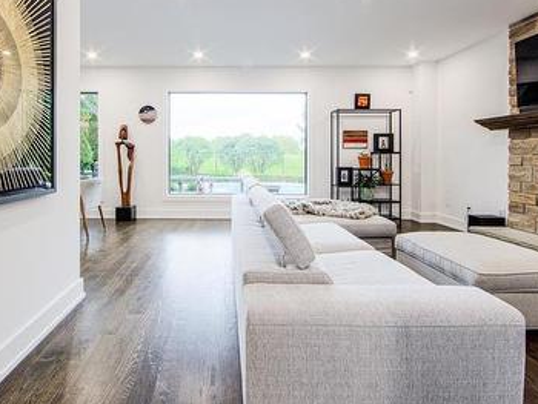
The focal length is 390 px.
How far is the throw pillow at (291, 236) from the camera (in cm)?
156.0
